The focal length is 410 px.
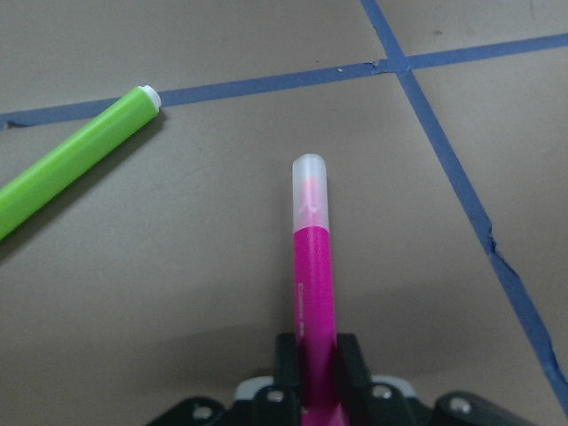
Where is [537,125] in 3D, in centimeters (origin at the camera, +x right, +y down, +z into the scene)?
(13.5, -4.7, 22.0)

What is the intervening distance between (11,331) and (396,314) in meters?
0.151

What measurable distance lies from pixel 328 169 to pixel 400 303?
6.9cm

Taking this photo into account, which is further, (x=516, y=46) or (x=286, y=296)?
(x=516, y=46)

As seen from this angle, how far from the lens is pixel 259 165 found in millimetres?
197

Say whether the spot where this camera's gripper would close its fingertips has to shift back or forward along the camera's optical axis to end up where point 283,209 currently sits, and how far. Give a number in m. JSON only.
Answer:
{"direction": "forward", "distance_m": 0.027}

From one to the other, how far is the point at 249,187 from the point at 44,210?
0.293 feet

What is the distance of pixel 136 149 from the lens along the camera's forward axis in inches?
7.71

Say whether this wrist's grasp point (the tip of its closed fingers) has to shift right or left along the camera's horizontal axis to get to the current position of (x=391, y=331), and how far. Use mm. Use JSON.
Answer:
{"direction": "right", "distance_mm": 31}

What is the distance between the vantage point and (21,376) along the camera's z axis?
0.150m

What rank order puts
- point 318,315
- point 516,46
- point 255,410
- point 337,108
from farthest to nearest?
point 516,46 → point 337,108 → point 318,315 → point 255,410

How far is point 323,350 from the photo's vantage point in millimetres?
143

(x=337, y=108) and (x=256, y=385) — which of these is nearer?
(x=256, y=385)

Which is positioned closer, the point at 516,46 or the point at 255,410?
the point at 255,410

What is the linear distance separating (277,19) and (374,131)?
9.4cm

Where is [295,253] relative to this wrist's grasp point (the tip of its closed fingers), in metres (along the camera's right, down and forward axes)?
(-0.008, -0.041, 0.008)

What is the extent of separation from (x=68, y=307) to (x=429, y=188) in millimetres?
166

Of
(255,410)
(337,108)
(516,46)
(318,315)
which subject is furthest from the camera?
(516,46)

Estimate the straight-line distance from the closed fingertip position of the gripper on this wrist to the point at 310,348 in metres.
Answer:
0.019

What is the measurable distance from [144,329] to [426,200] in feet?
0.447

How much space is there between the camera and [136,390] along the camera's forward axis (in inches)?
5.93

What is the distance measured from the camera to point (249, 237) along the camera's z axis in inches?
7.10

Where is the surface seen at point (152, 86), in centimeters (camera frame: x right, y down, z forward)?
(-6.9, -6.5, 21.3)

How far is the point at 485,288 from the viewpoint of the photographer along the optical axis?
0.582ft

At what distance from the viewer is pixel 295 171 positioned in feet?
0.614

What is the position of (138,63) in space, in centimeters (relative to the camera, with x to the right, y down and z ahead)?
(-7.8, -8.0, 22.0)

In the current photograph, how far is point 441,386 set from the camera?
0.521 ft
